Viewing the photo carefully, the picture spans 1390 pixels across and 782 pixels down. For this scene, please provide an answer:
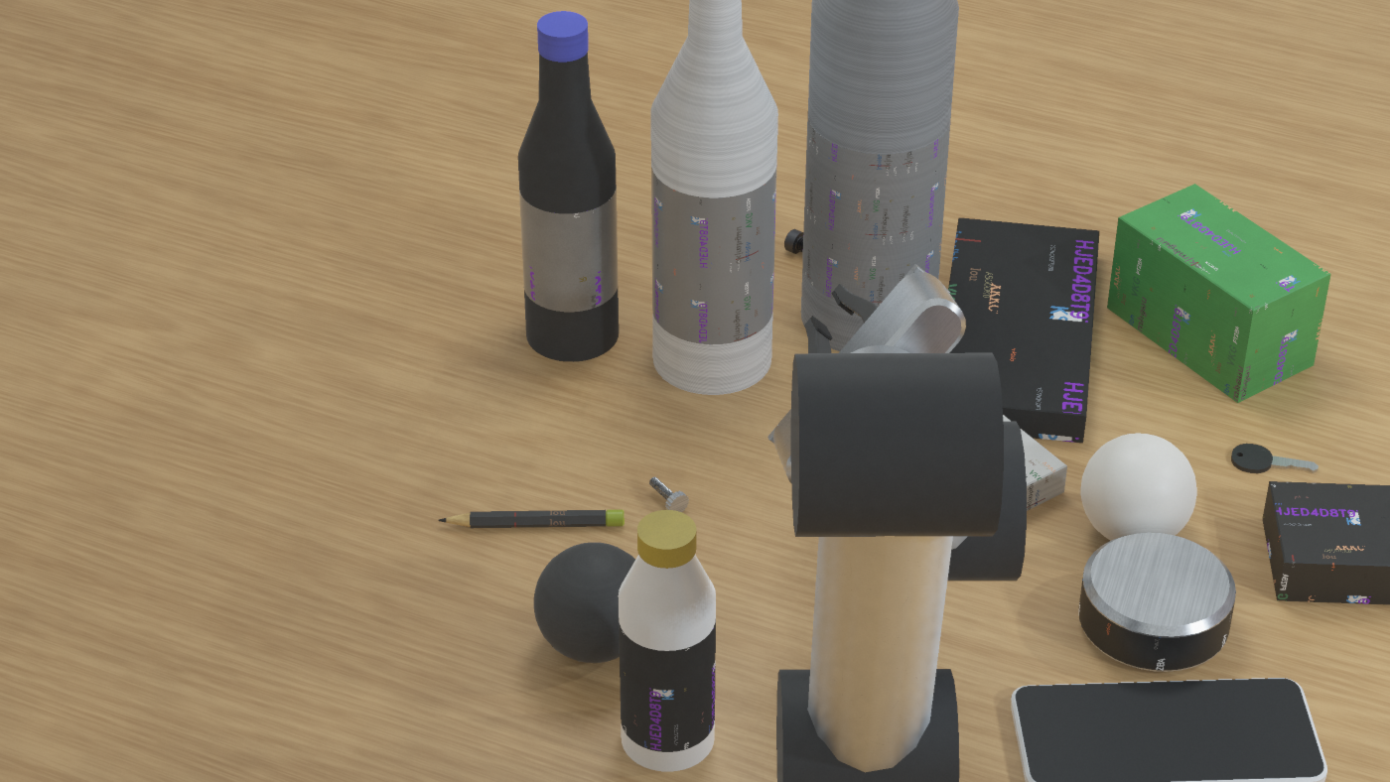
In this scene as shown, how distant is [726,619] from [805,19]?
666mm

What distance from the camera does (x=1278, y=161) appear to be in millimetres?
1871

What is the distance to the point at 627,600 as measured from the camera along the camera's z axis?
135.5 cm

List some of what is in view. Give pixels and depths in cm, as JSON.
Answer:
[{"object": "bottle", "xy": [568, 204], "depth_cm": 161.3}, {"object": "ball", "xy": [583, 600], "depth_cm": 143.4}]

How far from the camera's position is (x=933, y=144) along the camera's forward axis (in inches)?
63.35

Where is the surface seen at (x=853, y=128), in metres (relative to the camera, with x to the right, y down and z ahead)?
(0.095, -0.158, 1.591)

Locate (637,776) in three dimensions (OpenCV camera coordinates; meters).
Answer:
(-0.030, 0.205, 1.410)

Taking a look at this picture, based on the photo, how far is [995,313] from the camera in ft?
5.555

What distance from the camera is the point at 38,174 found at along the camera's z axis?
1.854 metres

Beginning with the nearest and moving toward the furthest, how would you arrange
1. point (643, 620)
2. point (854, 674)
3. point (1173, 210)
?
point (854, 674)
point (643, 620)
point (1173, 210)

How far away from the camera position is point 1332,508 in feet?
5.031

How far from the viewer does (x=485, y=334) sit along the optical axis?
1711mm

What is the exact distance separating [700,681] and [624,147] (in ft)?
1.972

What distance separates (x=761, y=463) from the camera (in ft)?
5.287

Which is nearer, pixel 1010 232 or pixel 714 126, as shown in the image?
pixel 714 126

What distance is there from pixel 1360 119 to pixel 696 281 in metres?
0.583

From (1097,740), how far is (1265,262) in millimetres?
380

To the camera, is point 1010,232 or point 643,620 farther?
point 1010,232
